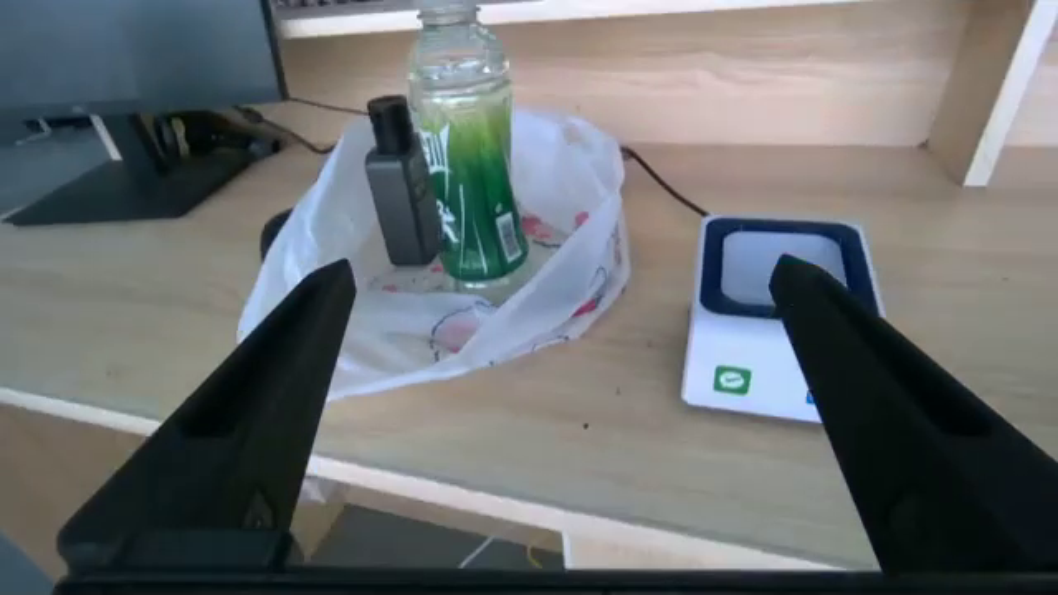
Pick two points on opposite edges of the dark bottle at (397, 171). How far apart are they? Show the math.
Physical size ≈ 12.7 cm
Opposite edges: (378, 98), (421, 264)
Apparent size = √((421 - 378)² + (264 - 98)²) = 171 px
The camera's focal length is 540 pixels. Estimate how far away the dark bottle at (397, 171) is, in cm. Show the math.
Distance from the camera = focal length × physical size / apparent size = 540 × 12.7 / 171 = 40.1 cm
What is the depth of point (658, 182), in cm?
53.1
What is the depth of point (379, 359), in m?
0.340
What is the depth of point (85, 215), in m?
0.586
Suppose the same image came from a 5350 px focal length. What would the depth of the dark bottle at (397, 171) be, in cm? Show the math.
Distance from the camera = focal length × physical size / apparent size = 5350 × 12.7 / 171 = 397.3 cm
